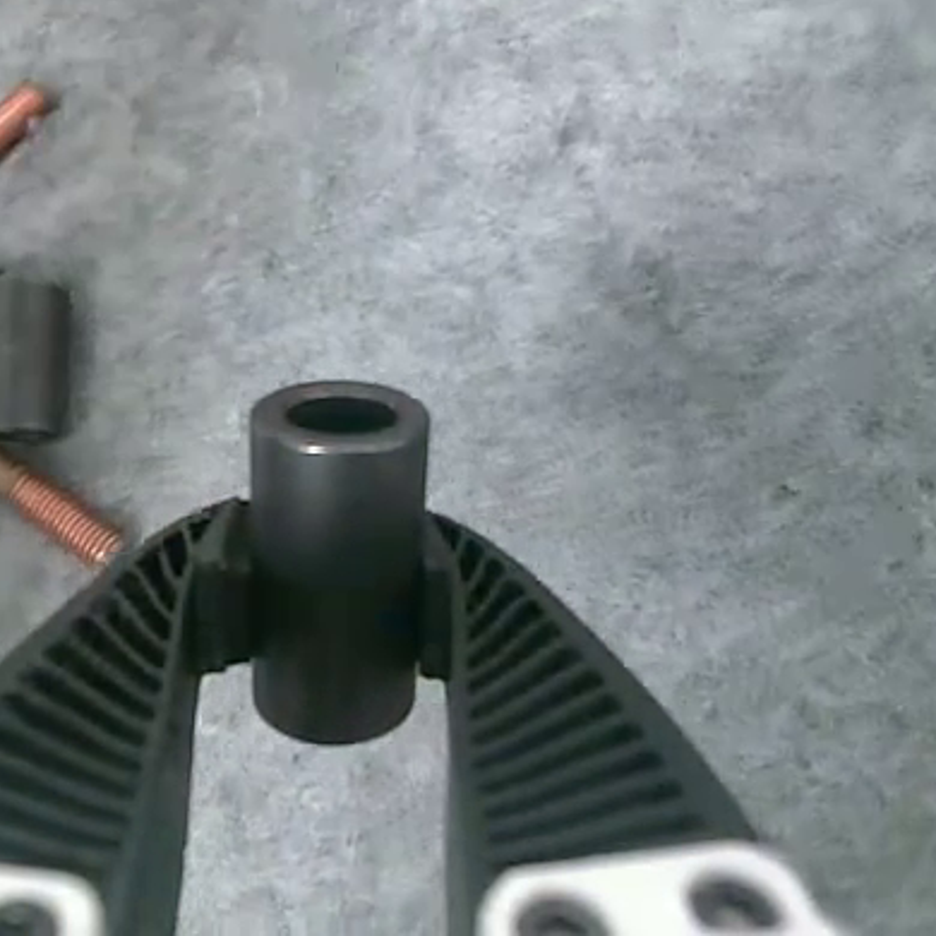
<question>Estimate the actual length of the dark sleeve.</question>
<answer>0.041 m</answer>
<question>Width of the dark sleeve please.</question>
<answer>0.018 m</answer>
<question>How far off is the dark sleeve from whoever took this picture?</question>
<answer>0.111 m</answer>
